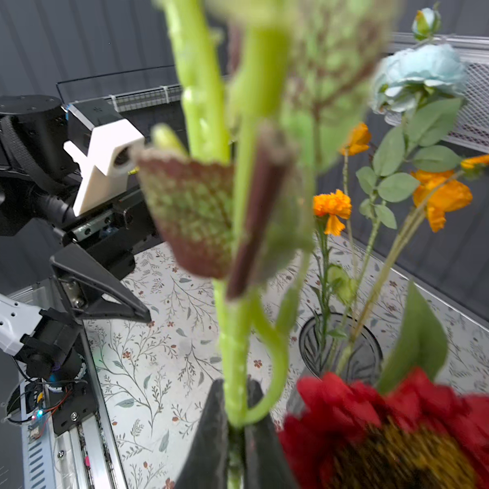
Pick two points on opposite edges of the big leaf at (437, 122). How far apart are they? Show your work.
True size ~ 3.7 cm
Edges: (427, 104), (445, 136)
Size in pixels = sqrt((445 - 427)**2 + (136 - 104)**2) = 37 px
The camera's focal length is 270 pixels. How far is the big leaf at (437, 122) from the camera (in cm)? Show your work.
Depth = focal length * true size / size in pixels = 270 * 3.7 / 37 = 27.0 cm
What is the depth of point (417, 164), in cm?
32.0
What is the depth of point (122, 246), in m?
0.263
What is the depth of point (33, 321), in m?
0.452
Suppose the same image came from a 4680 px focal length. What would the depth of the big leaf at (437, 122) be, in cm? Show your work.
Depth = focal length * true size / size in pixels = 4680 * 3.7 / 37 = 468.0 cm
